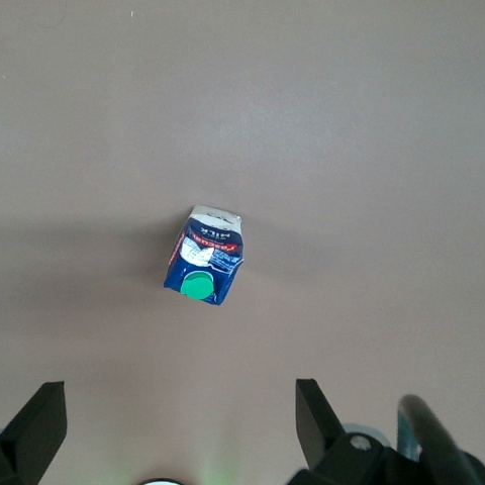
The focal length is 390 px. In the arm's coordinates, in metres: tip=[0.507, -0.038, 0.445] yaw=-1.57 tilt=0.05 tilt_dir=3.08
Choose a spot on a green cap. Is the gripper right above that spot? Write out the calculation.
Green cap: pixel (198, 282)
Going straight down, the gripper lands at: (194, 261)
Error right in the picture ≈ 0.004 m
Error up in the picture ≈ -0.022 m
Picture right, in the arm's axes = (cos(yaw), sin(yaw)) = (cos(-1.57), sin(-1.57)) = (0.001, -1.000)
Picture up, in the arm's axes = (-sin(yaw), cos(yaw)) = (1.000, 0.001)
Move = error right * picture right + error up * picture up = 0.004 * (0.001, -1.000) + (-0.022) * (1.000, 0.001) = (-0.022, -0.004) m
Target = tip + move = (0.507, -0.038) + (-0.022, -0.004) = (0.485, -0.042) m
Distance to move = sqrt((-0.022)^2 + (-0.004)^2) = 0.022 m
Lined up (within 0.02 m)? 0.022 >= 0.02, so no
